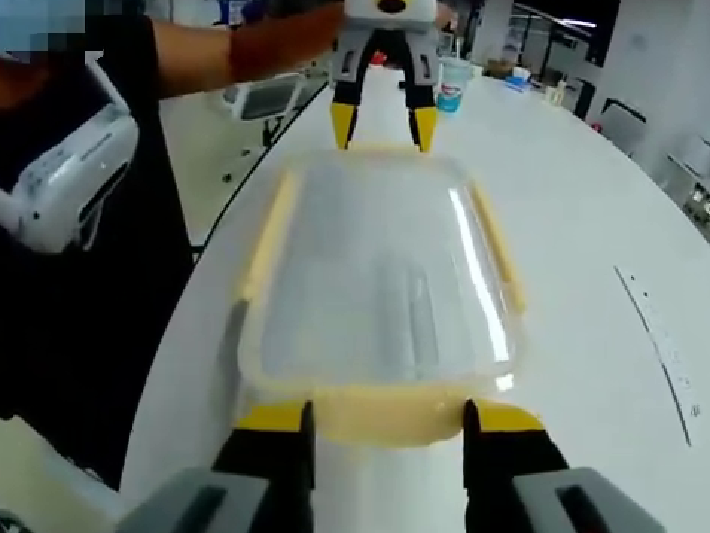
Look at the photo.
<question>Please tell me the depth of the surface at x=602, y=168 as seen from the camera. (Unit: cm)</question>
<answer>64.4 centimetres</answer>
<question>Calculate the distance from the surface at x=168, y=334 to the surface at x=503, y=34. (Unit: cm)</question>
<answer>720.6 centimetres</answer>
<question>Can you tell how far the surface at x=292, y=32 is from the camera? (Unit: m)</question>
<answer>0.323 metres</answer>
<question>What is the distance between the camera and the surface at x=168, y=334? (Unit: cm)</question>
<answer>25.8 centimetres</answer>
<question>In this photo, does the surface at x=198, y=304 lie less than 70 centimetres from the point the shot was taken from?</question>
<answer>yes</answer>
